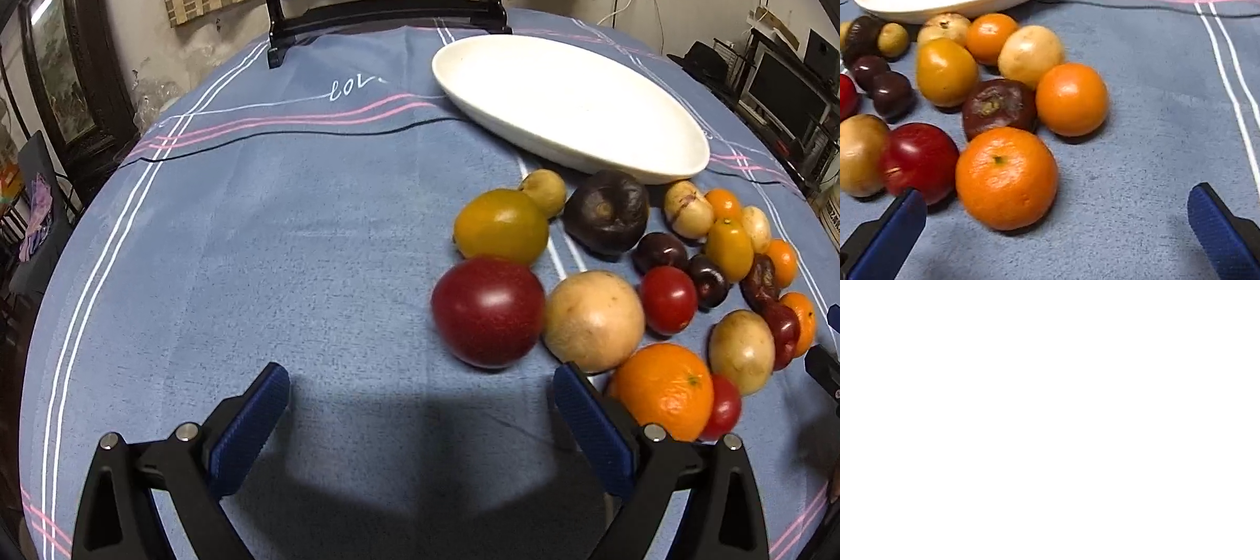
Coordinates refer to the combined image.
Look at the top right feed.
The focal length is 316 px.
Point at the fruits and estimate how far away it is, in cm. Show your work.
Location: (929, 95)
Edge pixels: (922, 96), (963, 47)
Size in pixels = sqrt((963 - 922)^2 + (96 - 47)^2) = 64 px
Real size: about 3.7 cm
Depth = focal length * real size / size in pixels = 316 * 3.7 / 64 = 18.3 cm
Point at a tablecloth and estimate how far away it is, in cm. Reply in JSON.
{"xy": [1165, 121], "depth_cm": 17.1}
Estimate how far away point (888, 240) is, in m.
0.076
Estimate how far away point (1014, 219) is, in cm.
11.8
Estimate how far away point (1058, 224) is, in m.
0.133
